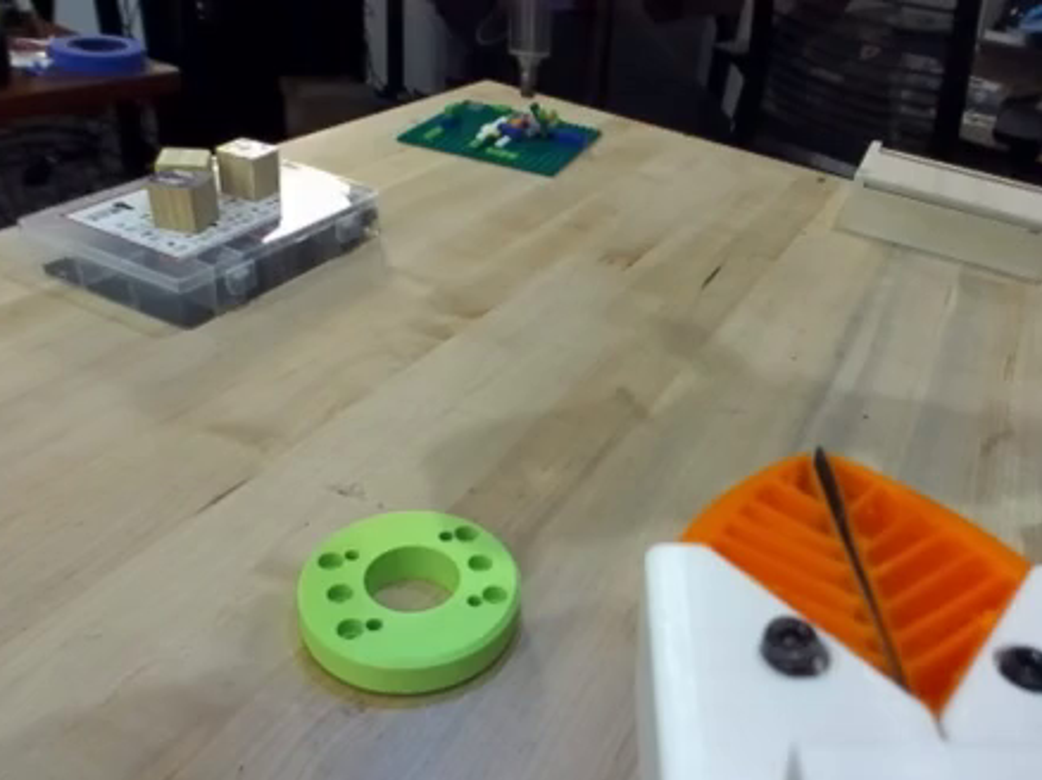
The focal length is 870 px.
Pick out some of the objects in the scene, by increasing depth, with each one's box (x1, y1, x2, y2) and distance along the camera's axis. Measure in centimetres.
1. green ring: [297, 511, 519, 694], 31.5 cm
2. wooden cube: [145, 169, 219, 233], 51.7 cm
3. clear plastic container: [19, 162, 378, 328], 51.7 cm
4. wooden cube: [155, 147, 214, 174], 53.6 cm
5. wooden cube: [216, 138, 281, 200], 57.0 cm
6. green building baseplate: [397, 100, 600, 176], 85.3 cm
7. blue tape roll: [48, 36, 145, 76], 109.2 cm

